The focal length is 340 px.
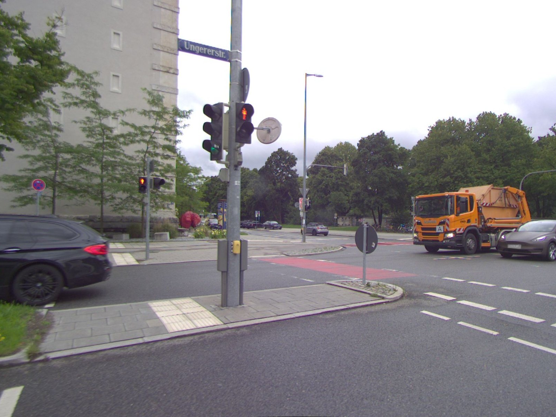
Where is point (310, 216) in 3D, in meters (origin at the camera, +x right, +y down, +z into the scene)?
(6.31, 1.40, 64.43)

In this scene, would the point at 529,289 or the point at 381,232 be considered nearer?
the point at 529,289

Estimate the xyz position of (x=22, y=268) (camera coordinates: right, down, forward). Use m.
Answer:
(-4.12, 0.94, 5.83)

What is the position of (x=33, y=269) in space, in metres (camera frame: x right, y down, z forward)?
(-4.04, 0.97, 5.96)

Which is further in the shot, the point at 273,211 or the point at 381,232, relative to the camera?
the point at 273,211

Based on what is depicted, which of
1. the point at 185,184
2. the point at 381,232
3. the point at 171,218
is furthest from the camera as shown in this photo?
the point at 381,232

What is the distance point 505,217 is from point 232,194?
16.9 meters

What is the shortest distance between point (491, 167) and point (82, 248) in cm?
4336

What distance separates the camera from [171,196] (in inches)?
843

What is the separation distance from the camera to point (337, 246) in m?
19.3

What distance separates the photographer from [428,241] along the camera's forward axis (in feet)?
55.0

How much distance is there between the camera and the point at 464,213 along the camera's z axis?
616 inches

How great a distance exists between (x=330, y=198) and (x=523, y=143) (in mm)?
30568

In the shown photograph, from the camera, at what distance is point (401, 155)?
163 ft

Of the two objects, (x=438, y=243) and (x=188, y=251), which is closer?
(x=188, y=251)

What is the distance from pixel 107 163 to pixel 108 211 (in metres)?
4.40

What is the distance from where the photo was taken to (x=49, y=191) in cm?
2240

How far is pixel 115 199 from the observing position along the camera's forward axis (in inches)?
948

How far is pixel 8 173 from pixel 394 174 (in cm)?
4006

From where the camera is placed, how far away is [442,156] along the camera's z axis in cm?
3917

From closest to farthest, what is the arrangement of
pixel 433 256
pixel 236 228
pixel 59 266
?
1. pixel 236 228
2. pixel 59 266
3. pixel 433 256

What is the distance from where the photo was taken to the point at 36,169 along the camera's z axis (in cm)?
1850

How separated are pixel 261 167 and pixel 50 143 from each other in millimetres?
59921
